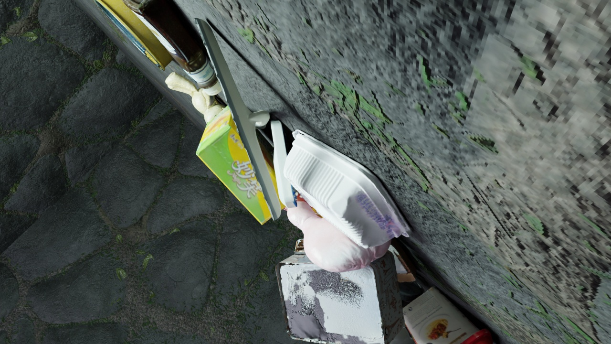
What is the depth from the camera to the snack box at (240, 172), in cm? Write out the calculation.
Edges: (201, 136), (271, 217)
Actual size across the line of sight ≈ 18.3 cm
Size in pixels = √((271 - 201)² + (217 - 136)²) = 107 px
Focal length ≈ 440 px
Depth = focal length × actual size / size in pixels = 440 × 18.3 / 107 = 75.3 cm
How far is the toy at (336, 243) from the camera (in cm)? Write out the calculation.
Edges: (286, 209), (384, 254)
Actual size across the line of sight ≈ 15.6 cm
Size in pixels = √((384 - 286)² + (254 - 209)²) = 108 px
Depth = focal length × actual size / size in pixels = 440 × 15.6 / 108 = 63.6 cm
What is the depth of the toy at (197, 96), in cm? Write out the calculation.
Edges: (171, 72), (216, 115)
Actual size across the line of sight ≈ 13.6 cm
Size in pixels = √((216 - 171)² + (115 - 72)²) = 62 px
Depth = focal length × actual size / size in pixels = 440 × 13.6 / 62 = 96.5 cm
